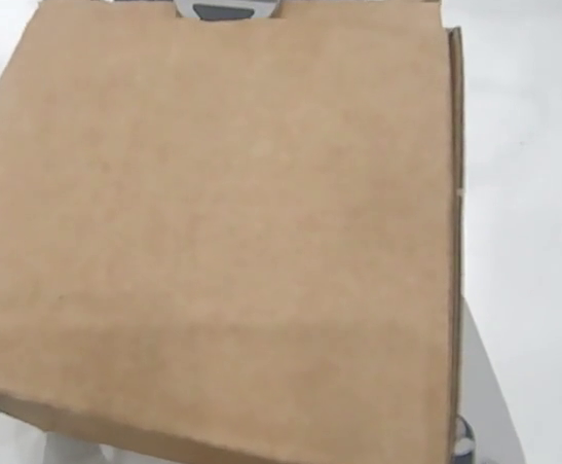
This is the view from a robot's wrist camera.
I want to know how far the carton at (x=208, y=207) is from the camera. 7.7cm
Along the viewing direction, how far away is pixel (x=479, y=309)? 15.8cm
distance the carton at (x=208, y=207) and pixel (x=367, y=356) 3.2cm
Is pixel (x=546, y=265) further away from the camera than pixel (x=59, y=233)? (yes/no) Yes
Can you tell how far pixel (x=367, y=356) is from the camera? 7.2cm
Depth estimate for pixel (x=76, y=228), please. 7.4cm
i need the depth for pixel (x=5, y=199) 7.6cm
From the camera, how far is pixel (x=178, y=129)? 8.3cm
